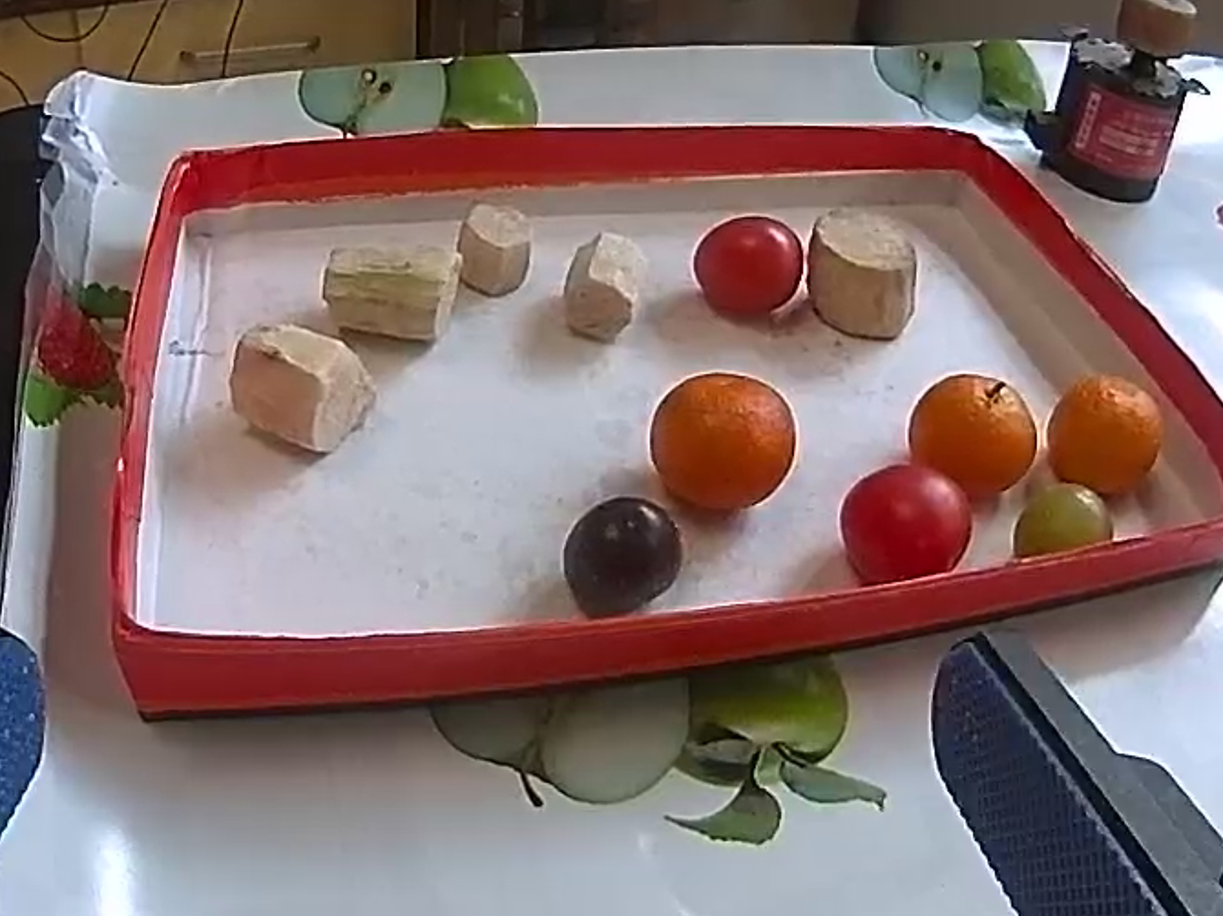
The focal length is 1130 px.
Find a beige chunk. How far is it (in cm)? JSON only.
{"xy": [294, 382], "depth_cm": 27.8}
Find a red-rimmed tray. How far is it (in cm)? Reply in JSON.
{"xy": [376, 572], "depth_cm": 26.1}
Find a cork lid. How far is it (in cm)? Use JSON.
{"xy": [1158, 19], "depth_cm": 39.2}
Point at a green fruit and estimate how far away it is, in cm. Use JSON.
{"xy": [793, 703], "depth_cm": 23.6}
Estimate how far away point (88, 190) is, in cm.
37.2
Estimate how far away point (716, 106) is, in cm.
45.2
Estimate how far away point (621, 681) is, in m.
0.239
